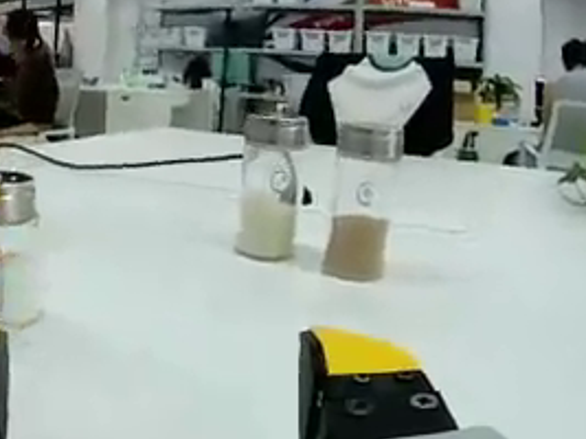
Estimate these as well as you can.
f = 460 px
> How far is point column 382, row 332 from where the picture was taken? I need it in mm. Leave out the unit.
305
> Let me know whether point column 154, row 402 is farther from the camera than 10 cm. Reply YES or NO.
YES
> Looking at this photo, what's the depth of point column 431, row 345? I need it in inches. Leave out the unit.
11
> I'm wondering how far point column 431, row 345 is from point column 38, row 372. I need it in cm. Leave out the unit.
23
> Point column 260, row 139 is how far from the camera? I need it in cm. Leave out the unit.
38
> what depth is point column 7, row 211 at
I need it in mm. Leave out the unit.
212
